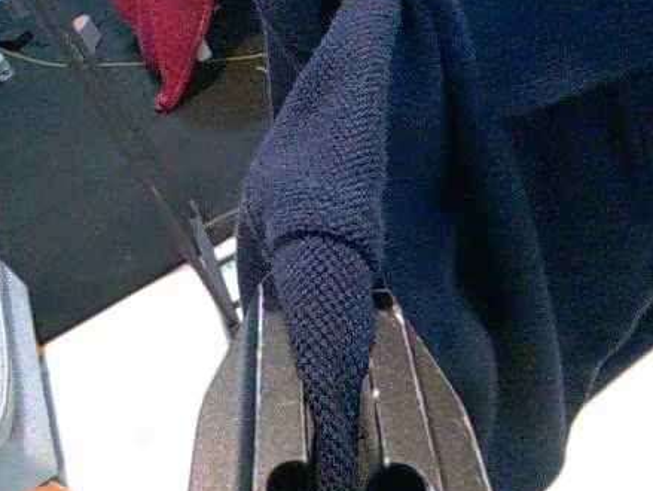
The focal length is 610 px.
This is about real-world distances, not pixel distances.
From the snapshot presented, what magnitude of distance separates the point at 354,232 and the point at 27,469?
947 millimetres

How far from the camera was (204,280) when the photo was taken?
2.970ft

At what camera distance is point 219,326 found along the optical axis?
3.786 ft

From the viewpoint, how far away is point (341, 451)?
0.234 ft

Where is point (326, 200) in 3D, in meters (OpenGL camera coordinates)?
(0.000, 0.006, -0.084)

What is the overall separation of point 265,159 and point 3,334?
0.939m

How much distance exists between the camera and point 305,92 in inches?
3.95

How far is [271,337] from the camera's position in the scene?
0.253 feet

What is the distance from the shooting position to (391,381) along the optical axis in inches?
2.92

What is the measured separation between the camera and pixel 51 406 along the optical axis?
44.89 inches

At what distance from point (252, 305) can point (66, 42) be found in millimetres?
637

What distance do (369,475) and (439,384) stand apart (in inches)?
0.55

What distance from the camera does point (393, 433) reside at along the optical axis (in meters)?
0.069

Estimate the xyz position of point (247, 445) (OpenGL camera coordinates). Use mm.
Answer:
(-9, -22, -67)

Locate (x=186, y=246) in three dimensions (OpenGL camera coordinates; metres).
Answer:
(-0.199, -0.001, -0.852)

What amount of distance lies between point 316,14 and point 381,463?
87 mm

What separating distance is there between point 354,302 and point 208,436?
0.024 m

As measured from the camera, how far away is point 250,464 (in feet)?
0.215

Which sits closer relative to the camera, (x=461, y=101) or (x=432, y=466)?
(x=432, y=466)
